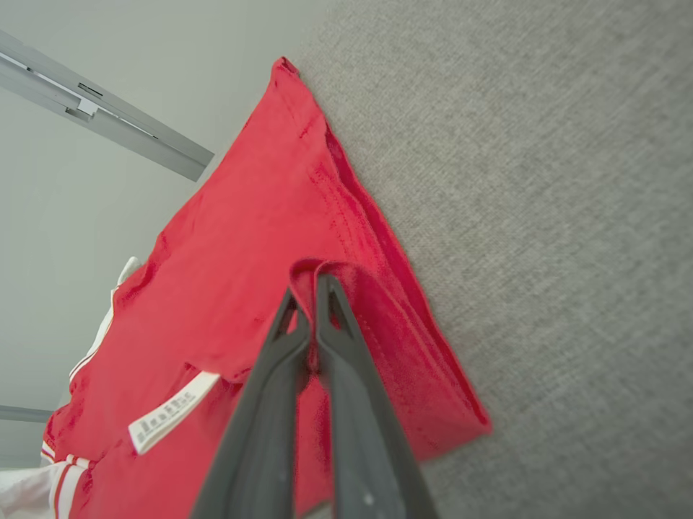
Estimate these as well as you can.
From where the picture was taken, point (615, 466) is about 80 millimeters away.
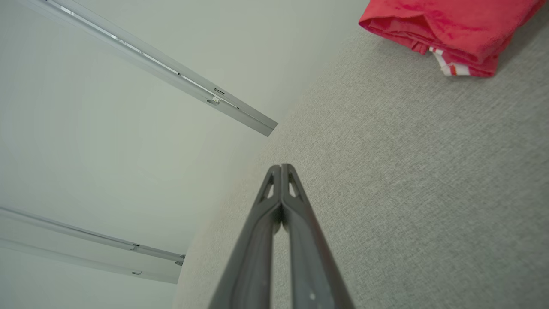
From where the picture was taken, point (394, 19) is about 197 millimeters away.
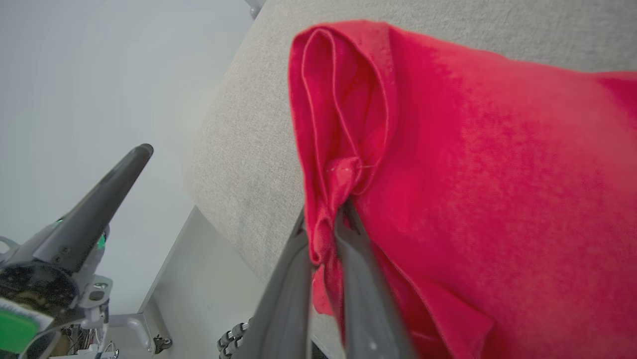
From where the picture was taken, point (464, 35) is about 168 millimeters away.
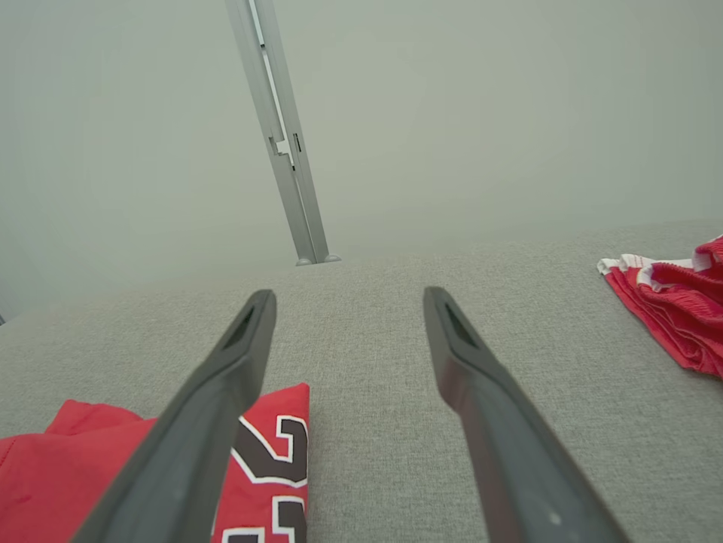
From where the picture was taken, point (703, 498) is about 184 millimeters away.
